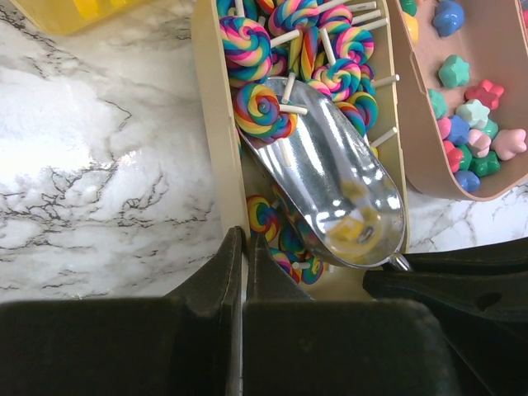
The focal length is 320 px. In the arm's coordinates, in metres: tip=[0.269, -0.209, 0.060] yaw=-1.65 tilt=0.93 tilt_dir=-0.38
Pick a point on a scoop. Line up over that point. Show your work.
Scoop: pixel (338, 195)
Spot straight below the gripper: (226, 233)
Error right in the picture ≈ 0.038 m
Error up in the picture ≈ 0.021 m
Picture right, in the arm's axes = (cos(yaw), sin(yaw)) = (cos(-1.65), sin(-1.65)) = (-0.079, -0.997)
Picture up, in the arm's axes = (-sin(yaw), cos(yaw)) = (0.997, -0.079)
Move = error right × picture right + error up × picture up = 0.038 × (-0.079, -0.997) + 0.021 × (0.997, -0.079) = (0.018, -0.040) m
Target = tip + move = (0.269, -0.209) + (0.018, -0.040) = (0.287, -0.249) m
Distance to move = √(0.018² + (-0.040)²) = 0.044 m
Lined up already (within 0.02 m)? 0.044 ≥ 0.02, so no
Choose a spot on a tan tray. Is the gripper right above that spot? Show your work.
Tan tray: pixel (490, 41)
Spot straight below the gripper: (226, 233)
Error right in the picture ≈ 0.188 m
Error up in the picture ≈ 0.134 m
Picture right, in the arm's axes = (cos(yaw), sin(yaw)) = (cos(-1.65), sin(-1.65)) = (-0.079, -0.997)
Picture up, in the arm's axes = (-sin(yaw), cos(yaw)) = (0.997, -0.079)
Move = error right × picture right + error up × picture up = 0.188 × (-0.079, -0.997) + 0.134 × (0.997, -0.079) = (0.119, -0.198) m
Target = tip + move = (0.269, -0.209) + (0.119, -0.198) = (0.388, -0.407) m
Distance to move = √(0.119² + (-0.198)²) = 0.231 m
Lined up (within 0.02 m)? 0.231 ≥ 0.02, so no
